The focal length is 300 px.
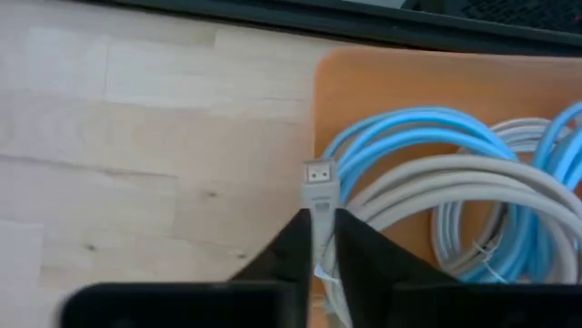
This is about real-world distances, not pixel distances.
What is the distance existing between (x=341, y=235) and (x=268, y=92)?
0.149 meters

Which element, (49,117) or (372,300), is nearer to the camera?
(372,300)

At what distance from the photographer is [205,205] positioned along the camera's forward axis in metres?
0.222

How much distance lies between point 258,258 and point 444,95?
0.193m

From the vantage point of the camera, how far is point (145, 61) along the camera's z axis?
0.216 meters

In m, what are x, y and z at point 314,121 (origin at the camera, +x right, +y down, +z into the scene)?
(0.015, -0.033, 0.216)

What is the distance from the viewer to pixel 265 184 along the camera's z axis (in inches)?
8.77

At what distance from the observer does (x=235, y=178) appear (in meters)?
0.222

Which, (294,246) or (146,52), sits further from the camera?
(146,52)

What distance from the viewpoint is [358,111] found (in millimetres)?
212

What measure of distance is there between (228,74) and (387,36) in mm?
118

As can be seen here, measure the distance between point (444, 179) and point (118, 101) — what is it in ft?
0.727

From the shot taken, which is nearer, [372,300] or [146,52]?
[372,300]

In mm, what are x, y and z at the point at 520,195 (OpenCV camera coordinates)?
(103, 13, 132)

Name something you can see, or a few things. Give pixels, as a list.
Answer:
- white USB cable (320, 197)

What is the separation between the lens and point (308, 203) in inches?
4.45

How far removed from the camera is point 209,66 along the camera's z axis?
21.8 centimetres

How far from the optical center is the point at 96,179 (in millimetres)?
219
